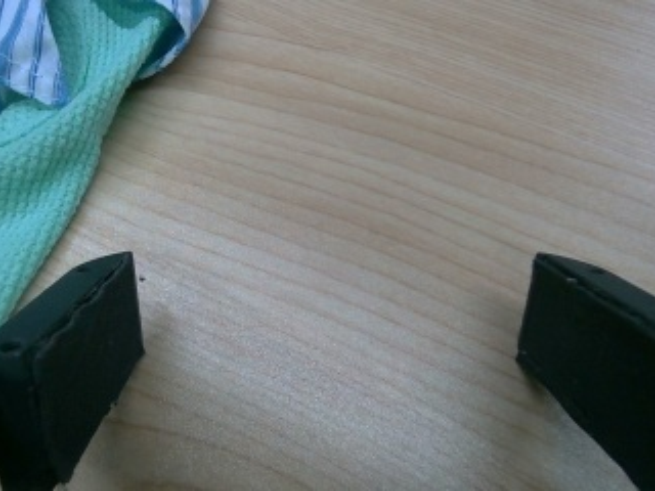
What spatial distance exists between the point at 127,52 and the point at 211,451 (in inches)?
4.22

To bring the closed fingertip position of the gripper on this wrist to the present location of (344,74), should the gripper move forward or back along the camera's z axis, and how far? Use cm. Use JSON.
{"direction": "forward", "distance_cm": 2.6}

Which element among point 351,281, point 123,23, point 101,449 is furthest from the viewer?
point 123,23

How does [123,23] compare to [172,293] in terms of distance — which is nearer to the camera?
[172,293]

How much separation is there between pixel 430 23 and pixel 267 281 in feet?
0.356

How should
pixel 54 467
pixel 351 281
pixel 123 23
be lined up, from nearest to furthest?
pixel 54 467 < pixel 351 281 < pixel 123 23

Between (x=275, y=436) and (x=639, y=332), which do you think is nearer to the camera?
(x=639, y=332)

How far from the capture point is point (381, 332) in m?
0.101

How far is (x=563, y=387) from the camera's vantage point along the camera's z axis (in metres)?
0.078

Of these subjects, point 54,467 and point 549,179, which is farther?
point 549,179

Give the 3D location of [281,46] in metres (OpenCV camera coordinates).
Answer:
(-0.015, -0.065, 0.144)

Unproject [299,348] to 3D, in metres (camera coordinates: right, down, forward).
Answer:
(-0.006, 0.023, 0.097)

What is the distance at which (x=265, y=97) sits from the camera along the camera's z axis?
133mm

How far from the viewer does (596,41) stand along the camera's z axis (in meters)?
0.152

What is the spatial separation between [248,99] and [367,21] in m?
0.053

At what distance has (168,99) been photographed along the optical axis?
130 millimetres

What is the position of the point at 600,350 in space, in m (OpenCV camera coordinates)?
(0.041, 0.016, 0.070)

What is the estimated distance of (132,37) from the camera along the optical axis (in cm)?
12.4

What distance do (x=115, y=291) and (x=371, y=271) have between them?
0.058 m

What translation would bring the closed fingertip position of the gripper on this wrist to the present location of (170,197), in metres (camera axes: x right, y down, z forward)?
(-0.040, -0.019, 0.001)

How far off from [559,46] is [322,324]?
123 mm

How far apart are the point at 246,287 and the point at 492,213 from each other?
0.065 m

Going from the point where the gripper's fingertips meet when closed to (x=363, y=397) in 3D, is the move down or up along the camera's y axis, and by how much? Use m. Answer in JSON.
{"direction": "down", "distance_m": 0.025}

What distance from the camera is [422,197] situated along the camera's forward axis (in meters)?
0.119

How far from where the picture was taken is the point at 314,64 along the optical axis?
0.141m

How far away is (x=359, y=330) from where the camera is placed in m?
0.101

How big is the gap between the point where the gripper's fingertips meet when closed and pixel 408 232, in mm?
23
